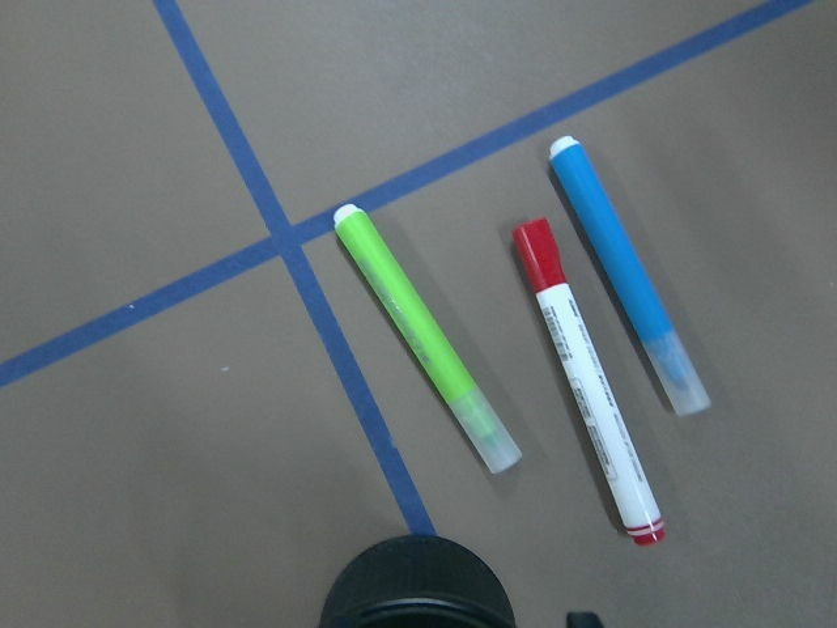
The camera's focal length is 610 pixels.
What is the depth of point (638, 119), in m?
0.290
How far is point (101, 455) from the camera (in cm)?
26.5
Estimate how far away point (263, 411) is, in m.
0.268
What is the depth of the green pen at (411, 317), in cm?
26.4
